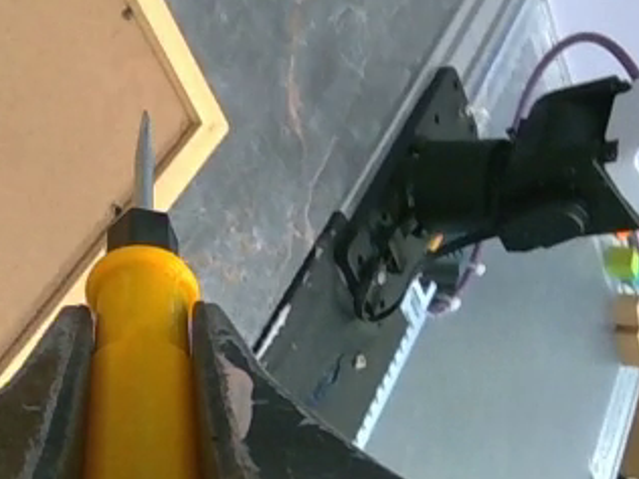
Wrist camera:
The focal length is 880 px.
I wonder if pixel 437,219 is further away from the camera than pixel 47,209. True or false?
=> true
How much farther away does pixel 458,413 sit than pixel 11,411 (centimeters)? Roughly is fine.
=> about 60 cm
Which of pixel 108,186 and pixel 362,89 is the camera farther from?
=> pixel 362,89
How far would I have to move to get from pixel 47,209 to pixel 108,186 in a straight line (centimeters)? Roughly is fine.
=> about 4 cm
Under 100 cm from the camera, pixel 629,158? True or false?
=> true
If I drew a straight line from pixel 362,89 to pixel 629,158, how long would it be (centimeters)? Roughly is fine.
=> about 16 cm
